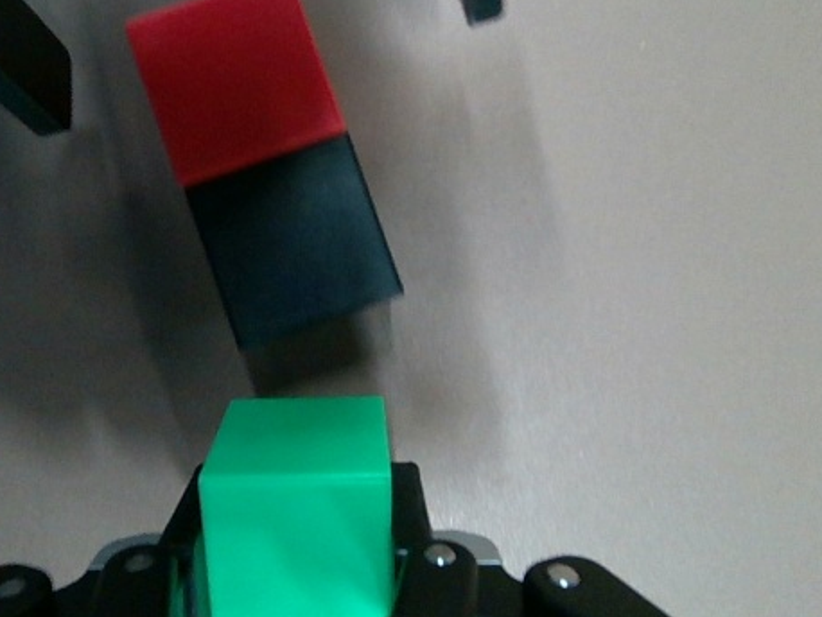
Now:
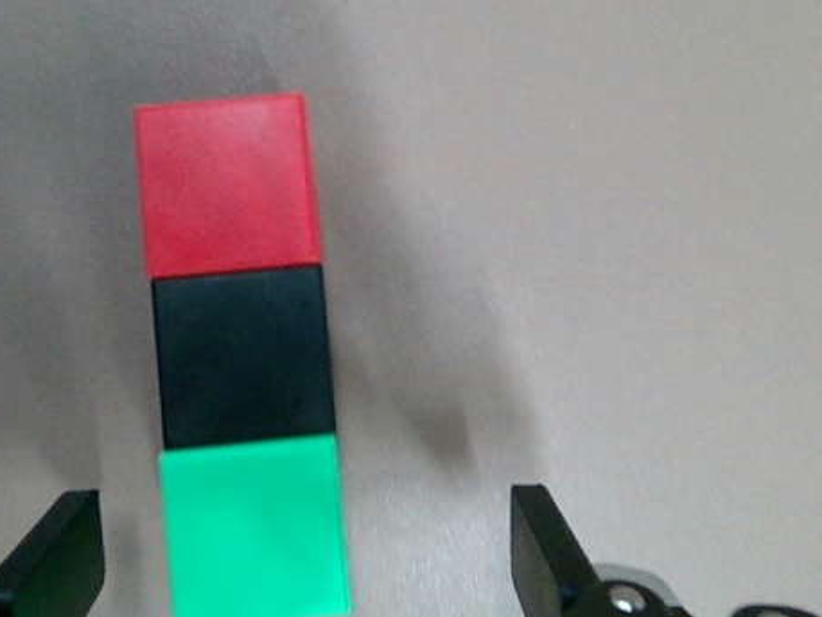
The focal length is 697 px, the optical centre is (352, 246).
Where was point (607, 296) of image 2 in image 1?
[656, 221]
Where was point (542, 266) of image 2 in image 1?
[595, 182]
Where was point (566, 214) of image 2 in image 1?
[625, 133]
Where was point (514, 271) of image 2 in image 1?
[565, 184]
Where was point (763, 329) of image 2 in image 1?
[811, 273]
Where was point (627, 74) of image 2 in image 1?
out of view
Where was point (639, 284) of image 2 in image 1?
[691, 212]
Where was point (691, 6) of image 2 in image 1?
out of view
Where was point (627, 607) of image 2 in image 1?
on the gripper
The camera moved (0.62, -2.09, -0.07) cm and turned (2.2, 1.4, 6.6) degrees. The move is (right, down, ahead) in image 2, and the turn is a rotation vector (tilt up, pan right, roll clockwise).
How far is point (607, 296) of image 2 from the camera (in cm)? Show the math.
Match in image 1: (656, 221)
Lens distortion: small
With the camera's turn undone = (656, 221) rotated by (-2.2, -1.4, -6.6) degrees = (632, 214)
Disparity in y = 214 - 296 = -82 px
Pixels from centre = 214 - 246 = -32 px
Depth = (focal length * move down - pixels from centre * move ahead) / disparity = (697 * (-2.09) - (-32) * (-0.07)) / (-82) = (-1456.73 - 2.24) / (-82) = -1458.97 / (-82) = 17.8 cm
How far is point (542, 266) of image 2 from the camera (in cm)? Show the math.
Match in image 1: (595, 182)
Lens distortion: small
With the camera's turn undone = (595, 182) rotated by (-2.2, -1.4, -6.6) degrees = (568, 183)
Disparity in y = 183 - 266 = -83 px
Pixels from centre = 183 - 246 = -63 px
Depth = (focal length * move down - pixels from centre * move ahead) / disparity = (697 * (-2.09) - (-63) * (-0.07)) / (-83) = (-1456.73 - 4.41) / (-83) = -1461.14 / (-83) = 17.6 cm
